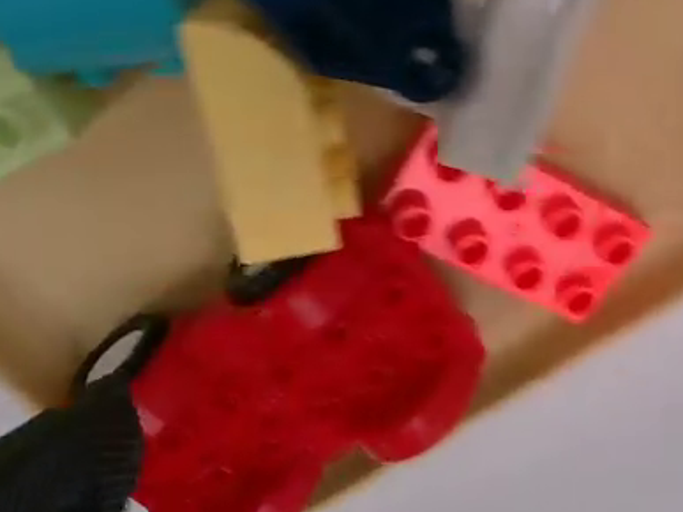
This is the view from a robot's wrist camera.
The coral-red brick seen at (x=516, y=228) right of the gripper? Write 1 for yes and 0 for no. 1
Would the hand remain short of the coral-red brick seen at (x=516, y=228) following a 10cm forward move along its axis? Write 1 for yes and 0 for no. 0
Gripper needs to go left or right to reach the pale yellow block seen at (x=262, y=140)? left
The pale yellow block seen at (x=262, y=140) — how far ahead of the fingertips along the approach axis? roughly 48mm
